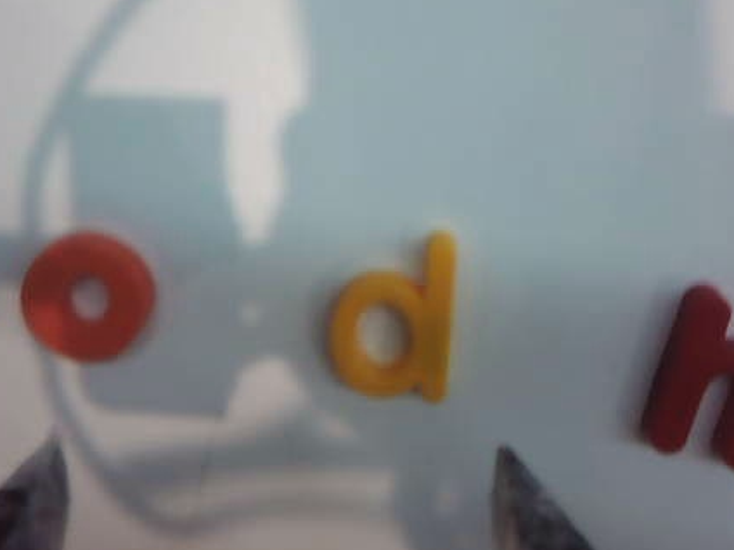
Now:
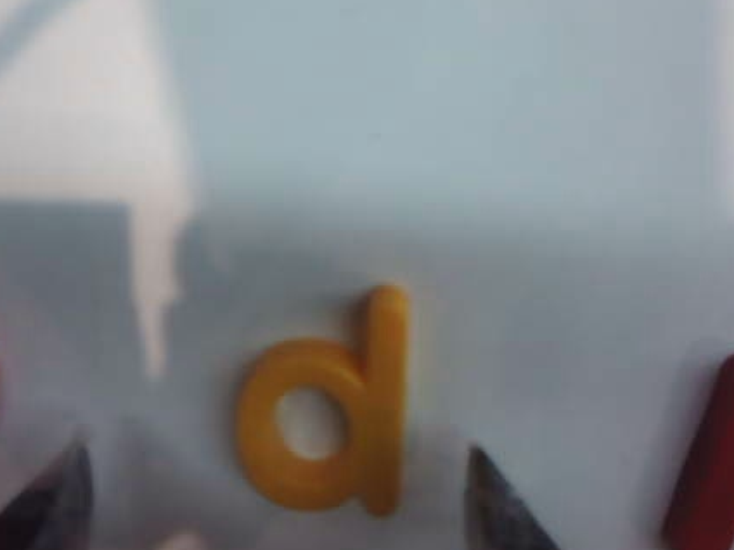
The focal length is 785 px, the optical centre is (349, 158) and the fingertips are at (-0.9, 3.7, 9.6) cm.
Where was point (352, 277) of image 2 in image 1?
[414, 221]
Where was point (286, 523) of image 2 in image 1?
[362, 410]
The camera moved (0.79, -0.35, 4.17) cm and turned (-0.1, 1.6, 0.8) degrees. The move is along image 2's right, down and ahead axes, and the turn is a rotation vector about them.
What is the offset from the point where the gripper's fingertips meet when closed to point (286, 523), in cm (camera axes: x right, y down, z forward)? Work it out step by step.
Same point in image 1: (362, 410)
Lens distortion: small
Without the rotation = (362, 410) rotated by (0.1, -1.6, -0.8) degrees = (344, 408)
Parallax in y = 408 - 523 = -115 px
Pixels from centre = 408 - 158 = 250 px
Depth = (focal length × move down - pixels from centre × move ahead) / parallax = (785 × (-0.35) - 250 × 4.17) / (-115) = (-274.75 - 1042.5) / (-115) = -1317.25 / (-115) = 11.5 cm
Right of the camera = (x - centre x) × depth / focal length = (286 - 349) × 11.5 / 785 = -0.9 cm
Down from the camera = (y - centre y) × depth / focal length = (523 - 158) × 11.5 / 785 = 5.3 cm
Offset = (right, down, depth) - fingertips = (-0.9, 5.3, 11.5) - (-0.9, 3.7, 9.6) = (0.0, 1.6, 1.9) cm
Between the fingers? no
